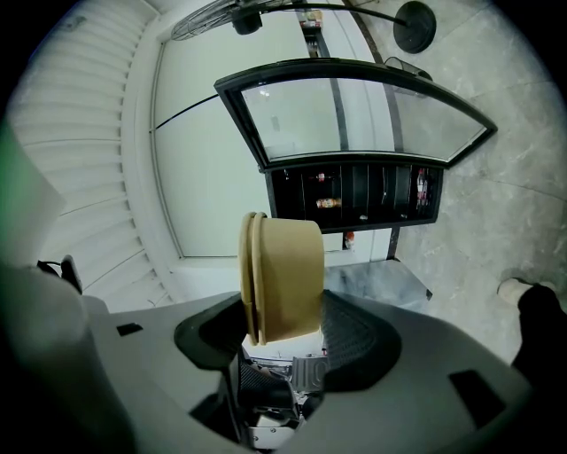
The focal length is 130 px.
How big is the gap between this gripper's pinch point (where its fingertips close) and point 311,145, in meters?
0.59

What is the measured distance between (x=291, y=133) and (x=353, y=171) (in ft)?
2.01

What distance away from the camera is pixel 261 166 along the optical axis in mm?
556

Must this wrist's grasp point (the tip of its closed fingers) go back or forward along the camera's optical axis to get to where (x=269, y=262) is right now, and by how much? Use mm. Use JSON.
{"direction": "back", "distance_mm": 24}

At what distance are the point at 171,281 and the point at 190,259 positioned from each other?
0.52m

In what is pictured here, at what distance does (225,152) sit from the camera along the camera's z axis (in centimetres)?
123.2

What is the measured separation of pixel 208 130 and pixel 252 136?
1292 mm

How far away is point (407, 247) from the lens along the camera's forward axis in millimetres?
996

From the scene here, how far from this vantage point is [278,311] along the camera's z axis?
8.3cm

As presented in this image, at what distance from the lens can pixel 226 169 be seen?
1.29 metres

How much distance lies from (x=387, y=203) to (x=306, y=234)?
3.759 ft

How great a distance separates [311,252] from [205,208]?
1670 millimetres

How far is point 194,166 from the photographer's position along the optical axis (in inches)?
51.39

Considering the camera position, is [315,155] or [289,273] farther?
[315,155]

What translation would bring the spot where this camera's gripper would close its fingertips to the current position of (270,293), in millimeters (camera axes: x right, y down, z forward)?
(-2, -9, -25)

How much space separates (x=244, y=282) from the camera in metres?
0.08

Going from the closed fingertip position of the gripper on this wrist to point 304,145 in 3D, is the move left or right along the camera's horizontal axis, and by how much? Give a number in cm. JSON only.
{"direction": "right", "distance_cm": 9.0}

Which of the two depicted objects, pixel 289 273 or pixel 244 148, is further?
pixel 244 148

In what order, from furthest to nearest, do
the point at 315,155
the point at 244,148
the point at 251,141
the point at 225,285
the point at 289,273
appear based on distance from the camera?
1. the point at 225,285
2. the point at 244,148
3. the point at 315,155
4. the point at 251,141
5. the point at 289,273

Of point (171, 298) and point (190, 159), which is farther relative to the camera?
point (171, 298)

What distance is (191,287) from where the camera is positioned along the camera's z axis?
5.357 ft

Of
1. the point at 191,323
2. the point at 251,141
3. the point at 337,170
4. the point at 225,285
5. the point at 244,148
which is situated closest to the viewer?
the point at 191,323

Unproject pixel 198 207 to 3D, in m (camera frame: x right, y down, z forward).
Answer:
(-1.036, -0.226, 1.451)

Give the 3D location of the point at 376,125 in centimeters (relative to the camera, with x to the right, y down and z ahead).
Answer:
(45.0, -49.4, 49.2)

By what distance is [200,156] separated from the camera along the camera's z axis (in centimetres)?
126.5

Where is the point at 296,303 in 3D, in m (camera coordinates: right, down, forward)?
(0.008, 0.054, 0.085)

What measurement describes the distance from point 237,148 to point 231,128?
0.787 feet
